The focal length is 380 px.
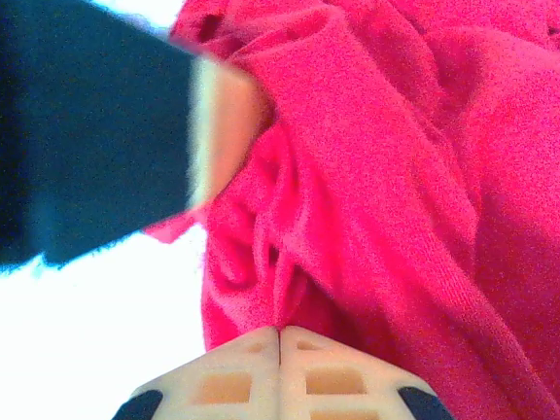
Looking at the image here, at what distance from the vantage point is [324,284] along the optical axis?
9.9 cm

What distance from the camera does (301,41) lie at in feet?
0.311

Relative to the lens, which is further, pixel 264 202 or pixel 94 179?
pixel 264 202

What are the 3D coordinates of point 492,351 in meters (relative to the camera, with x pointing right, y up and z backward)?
(0.048, -0.032, -0.087)

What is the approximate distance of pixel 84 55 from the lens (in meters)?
0.065

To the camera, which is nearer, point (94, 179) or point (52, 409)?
point (94, 179)

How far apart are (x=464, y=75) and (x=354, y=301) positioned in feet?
0.310

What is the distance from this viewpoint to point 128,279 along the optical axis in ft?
0.735

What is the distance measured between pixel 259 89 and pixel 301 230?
0.038 metres

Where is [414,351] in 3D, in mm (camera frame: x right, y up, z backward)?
(31, -33, -88)

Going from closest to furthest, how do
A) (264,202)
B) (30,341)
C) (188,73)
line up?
(188,73), (264,202), (30,341)

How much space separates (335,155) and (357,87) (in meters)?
0.018

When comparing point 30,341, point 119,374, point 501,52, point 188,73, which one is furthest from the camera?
point 30,341

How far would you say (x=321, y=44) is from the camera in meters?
0.095

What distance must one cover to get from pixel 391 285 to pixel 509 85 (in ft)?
0.262

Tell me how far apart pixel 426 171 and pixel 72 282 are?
0.734 ft

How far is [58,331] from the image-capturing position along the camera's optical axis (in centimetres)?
22.8

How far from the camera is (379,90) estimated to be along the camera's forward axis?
95mm

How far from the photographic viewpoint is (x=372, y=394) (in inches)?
2.49

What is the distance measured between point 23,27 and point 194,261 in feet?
0.545

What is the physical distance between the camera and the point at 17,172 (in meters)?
0.074

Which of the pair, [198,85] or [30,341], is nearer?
[198,85]

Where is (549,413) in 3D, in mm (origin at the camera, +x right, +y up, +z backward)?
(59, -45, -85)
